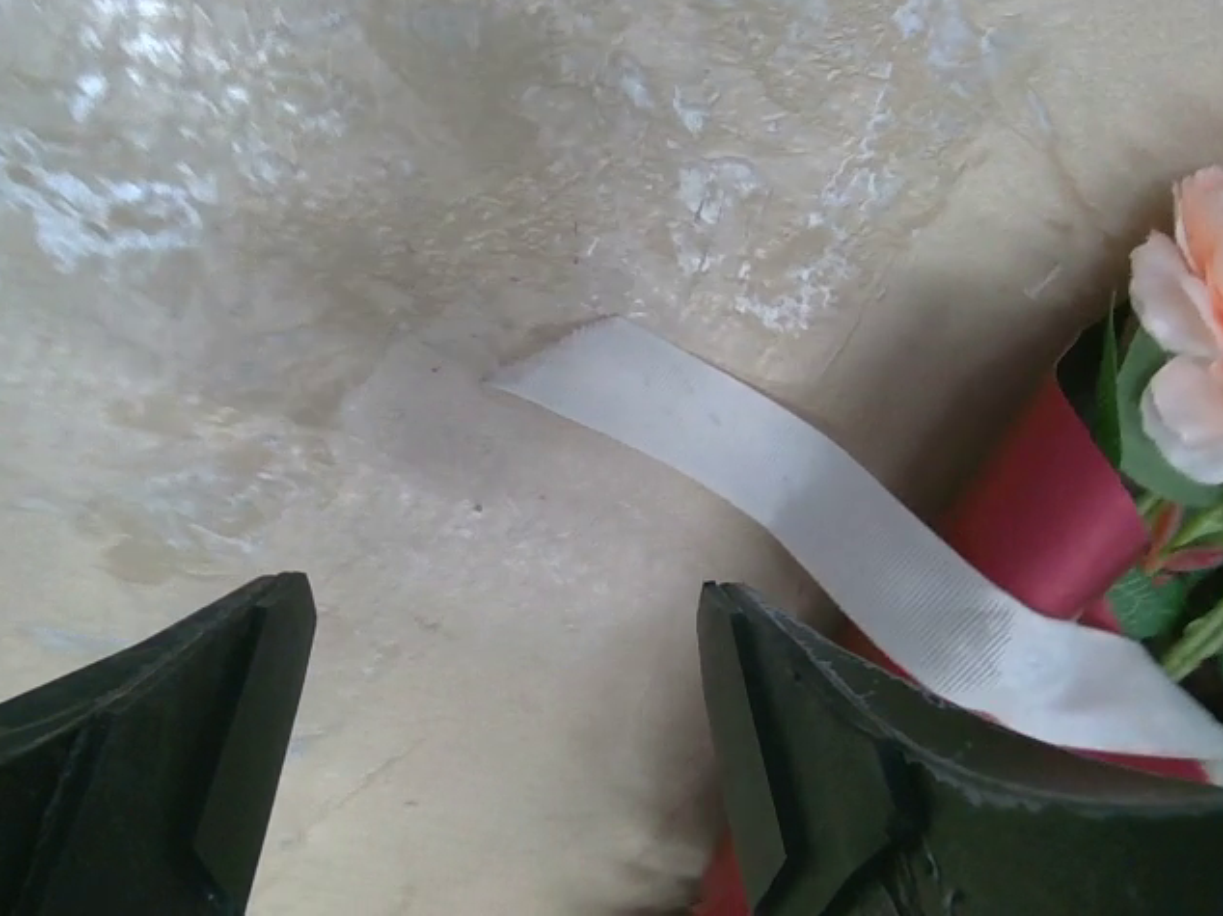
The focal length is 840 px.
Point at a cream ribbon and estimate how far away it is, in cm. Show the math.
Position in the image: (1071, 685)
Edges: (554, 346), (1166, 757)
Apparent span = √((1166 − 554)² + (757 − 346)²) = 737 px
Actual span ≈ 15.6 cm
Depth = focal length × actual span ÷ apparent span = 840 × 15.6 ÷ 737 = 17.8 cm
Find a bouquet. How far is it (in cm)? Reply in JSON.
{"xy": [1212, 458], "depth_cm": 16.9}
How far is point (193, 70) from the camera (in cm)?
14.7
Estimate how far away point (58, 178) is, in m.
0.151
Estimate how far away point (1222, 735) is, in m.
0.180
